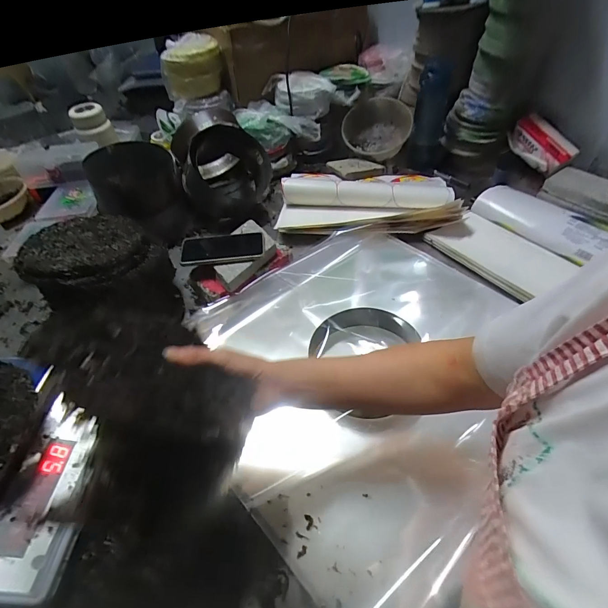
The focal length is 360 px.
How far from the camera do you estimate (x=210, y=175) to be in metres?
1.028

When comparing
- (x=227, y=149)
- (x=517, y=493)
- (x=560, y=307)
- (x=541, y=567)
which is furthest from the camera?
(x=227, y=149)

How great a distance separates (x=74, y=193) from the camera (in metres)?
0.928

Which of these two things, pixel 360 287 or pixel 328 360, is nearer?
pixel 328 360

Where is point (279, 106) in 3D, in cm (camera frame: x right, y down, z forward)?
(-7.1, -57.3, 104.1)

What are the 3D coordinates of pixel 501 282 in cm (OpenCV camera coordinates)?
(39.2, -4.4, 71.4)

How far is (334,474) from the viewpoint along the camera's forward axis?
1.630 ft

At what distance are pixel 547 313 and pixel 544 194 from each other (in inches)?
28.65

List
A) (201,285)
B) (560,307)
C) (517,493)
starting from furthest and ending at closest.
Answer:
(201,285) → (560,307) → (517,493)

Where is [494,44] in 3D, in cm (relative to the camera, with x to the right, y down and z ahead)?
(42.4, -57.7, 79.7)

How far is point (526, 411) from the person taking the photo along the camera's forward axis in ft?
0.957

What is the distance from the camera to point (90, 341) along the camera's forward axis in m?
0.332

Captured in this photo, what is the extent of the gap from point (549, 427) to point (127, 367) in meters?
0.317

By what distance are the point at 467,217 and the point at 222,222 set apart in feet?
1.940

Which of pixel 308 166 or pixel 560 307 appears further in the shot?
pixel 308 166

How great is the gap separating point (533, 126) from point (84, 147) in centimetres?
117.5

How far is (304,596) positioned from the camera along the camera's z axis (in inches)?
16.42

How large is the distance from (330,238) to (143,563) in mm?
636

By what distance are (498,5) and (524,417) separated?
2.830 feet

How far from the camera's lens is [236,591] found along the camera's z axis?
0.424 meters

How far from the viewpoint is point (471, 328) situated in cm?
67.2

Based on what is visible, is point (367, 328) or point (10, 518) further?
point (367, 328)

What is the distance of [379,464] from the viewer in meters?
0.509
